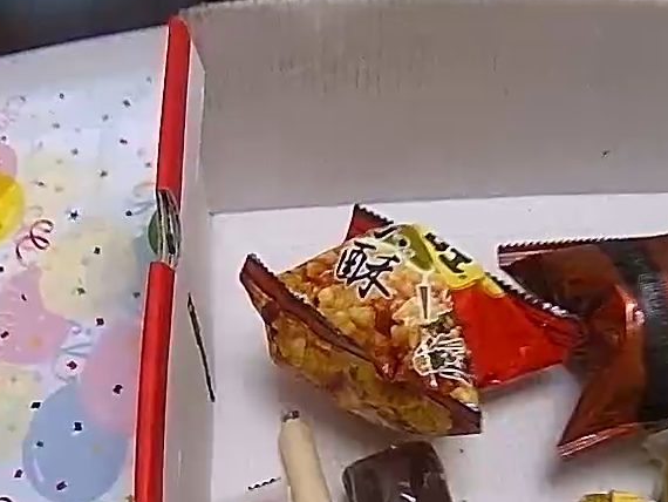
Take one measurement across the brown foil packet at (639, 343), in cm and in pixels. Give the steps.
Actual span ~ 6.9 cm
Edges: (618, 239), (657, 427)
Apparent span = sqrt((657 - 618)**2 + (427 - 239)**2) = 192 px
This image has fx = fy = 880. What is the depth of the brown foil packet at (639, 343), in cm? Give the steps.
Distance from the camera = focal length * actual span / apparent span = 880 * 6.9 / 192 = 31.6 cm
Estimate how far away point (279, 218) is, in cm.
38.3
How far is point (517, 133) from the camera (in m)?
0.370
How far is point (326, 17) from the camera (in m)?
0.314
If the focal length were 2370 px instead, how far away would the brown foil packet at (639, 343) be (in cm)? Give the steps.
Distance from the camera = focal length * actual span / apparent span = 2370 * 6.9 / 192 = 85.2 cm
